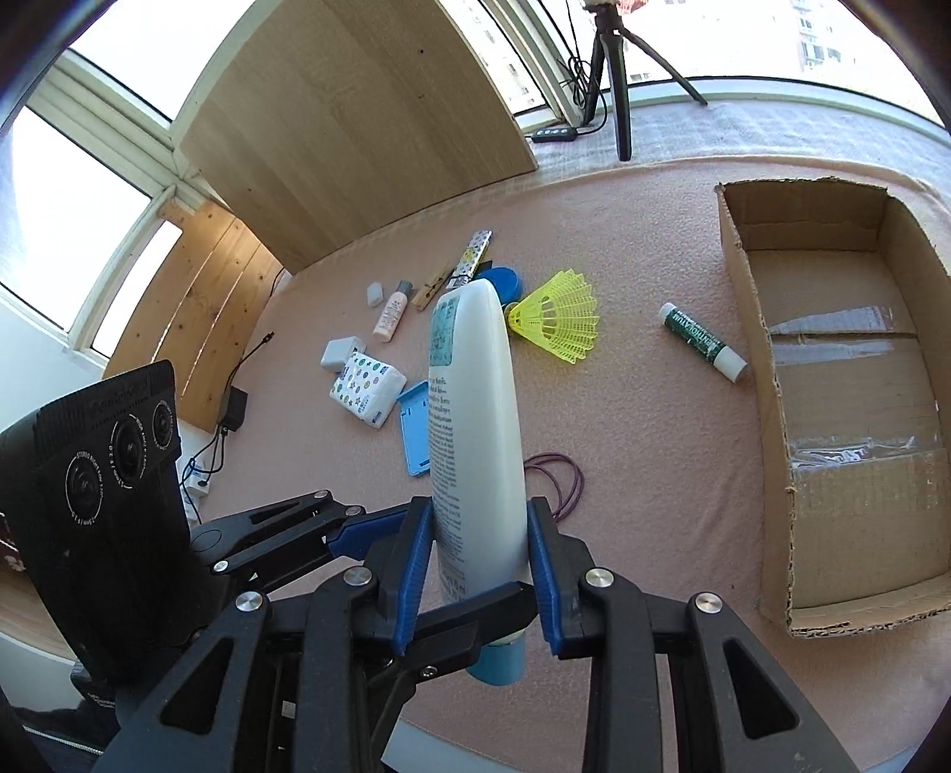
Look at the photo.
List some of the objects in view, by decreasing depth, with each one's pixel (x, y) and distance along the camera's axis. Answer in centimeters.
- black power adapter: [232, 414]; 51.1 cm
- small pink bottle: [394, 307]; 37.3 cm
- blue plastic tray: [412, 402]; 31.9 cm
- white patterned tissue pack: [369, 388]; 31.8 cm
- blue round lid: [507, 283]; 30.1 cm
- yellow shuttlecock: [558, 317]; 23.3 cm
- purple cord loop: [565, 506]; 21.5 cm
- green glue stick: [726, 361]; 18.2 cm
- blue round lid: [502, 665]; 11.0 cm

